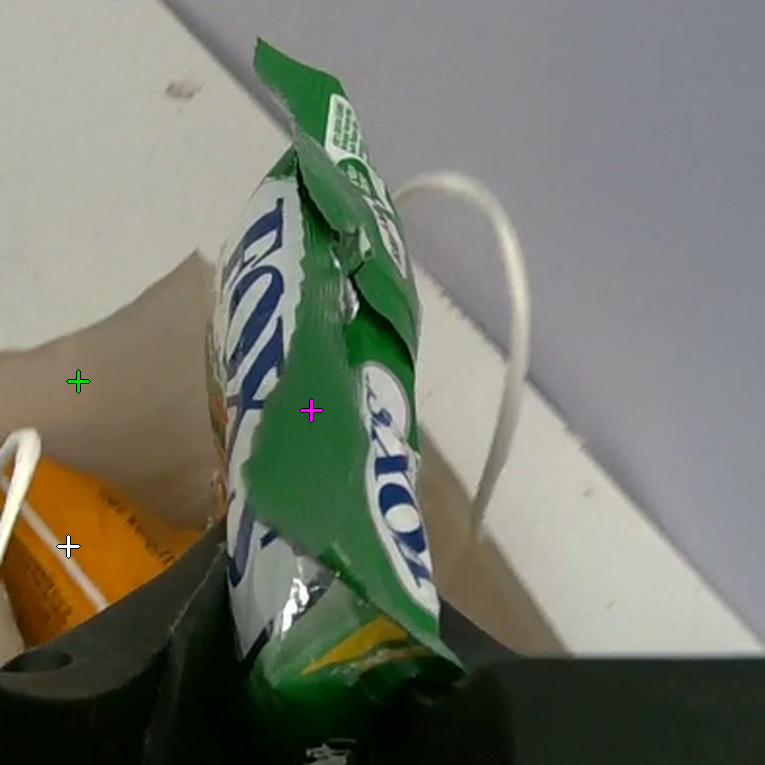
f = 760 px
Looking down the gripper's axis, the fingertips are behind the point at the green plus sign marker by 10.3 cm.
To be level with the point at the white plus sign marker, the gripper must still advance 8.5 cm.
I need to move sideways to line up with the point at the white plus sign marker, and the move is 10.5 cm to the left.
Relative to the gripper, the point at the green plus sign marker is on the left.
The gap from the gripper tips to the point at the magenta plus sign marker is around 6.5 cm.
